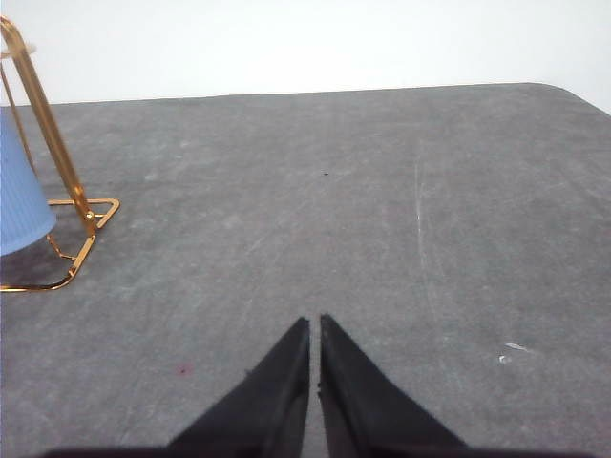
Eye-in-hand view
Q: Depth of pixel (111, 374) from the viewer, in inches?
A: Relative to the camera, pixel (111, 374) sits at a depth of 9.9 inches.
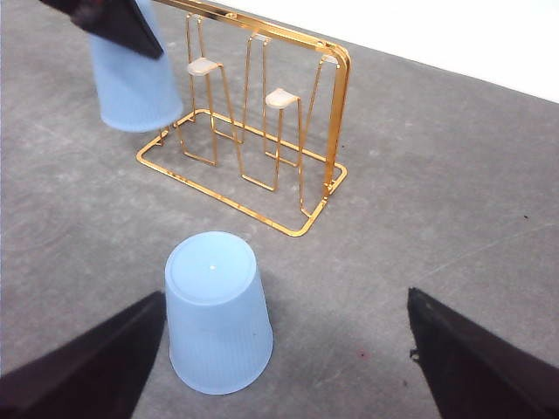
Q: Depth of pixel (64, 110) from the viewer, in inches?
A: Relative to the camera, pixel (64, 110) sits at a depth of 21.0 inches.
